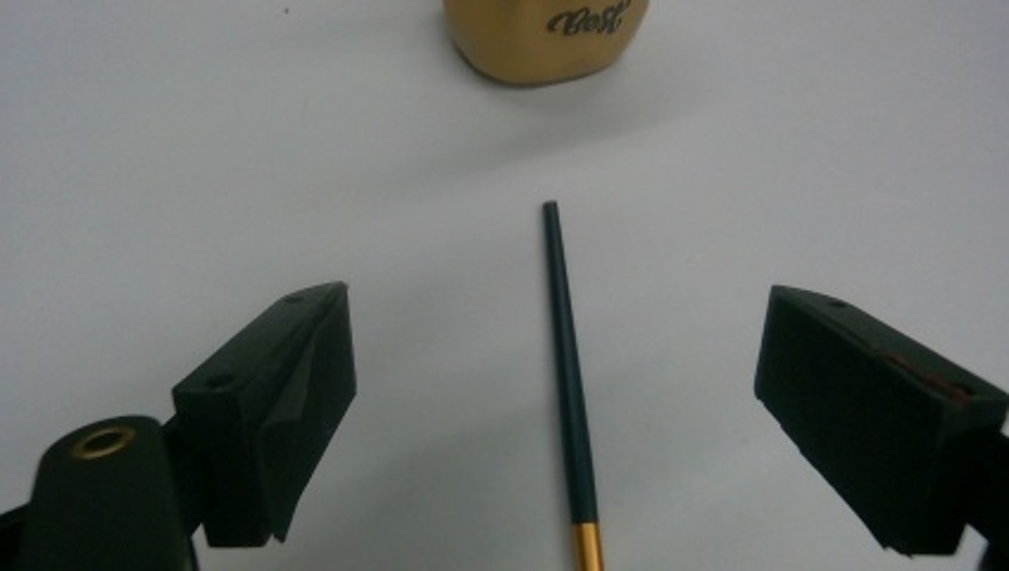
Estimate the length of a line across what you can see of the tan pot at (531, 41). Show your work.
Physical size: about 7.0 cm
Edge pixels: (455, 42), (627, 42)
Size in pixels = 627 - 455 = 172 px
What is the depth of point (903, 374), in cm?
6.7
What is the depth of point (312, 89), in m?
0.198
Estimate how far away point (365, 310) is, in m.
0.163
